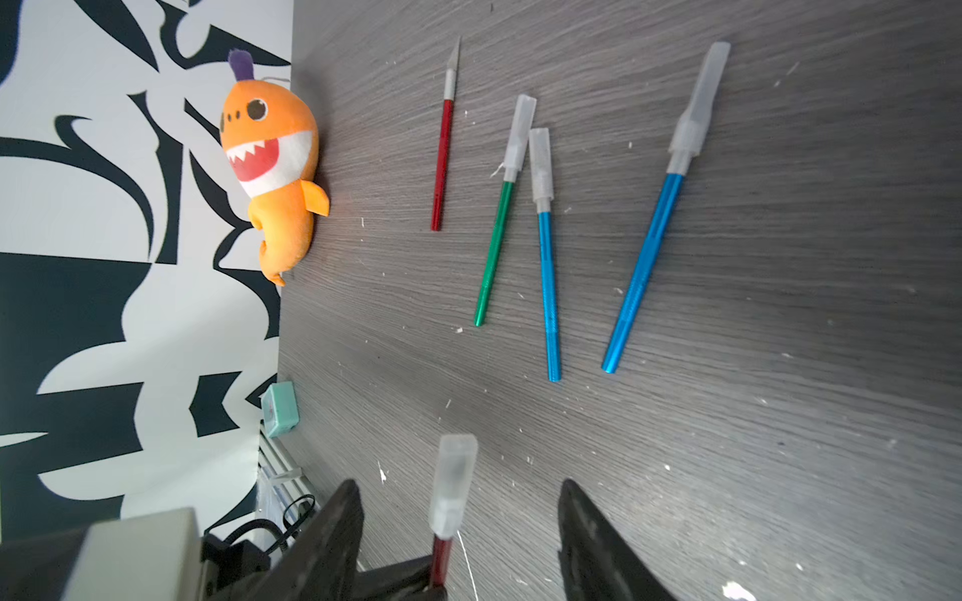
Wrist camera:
Sideways distance, fingertips to the capped green knife near (497,235)? In centimeters, please.
Answer: 2.0 right
Could you tell me the side and height adjustment to line the gripper up with the uncapped red knife near (442,156)? In centimeters, please.
Answer: 2.1 left, 6.6 up
Gripper-frame vertical error to the capped green knife near (497,235)? In centimeters, please.
Answer: 2.4 up
How far off is the capped green knife near (497,235) from whoever took this picture? In centimeters, please. Leave out the unit.
Answer: 23.0
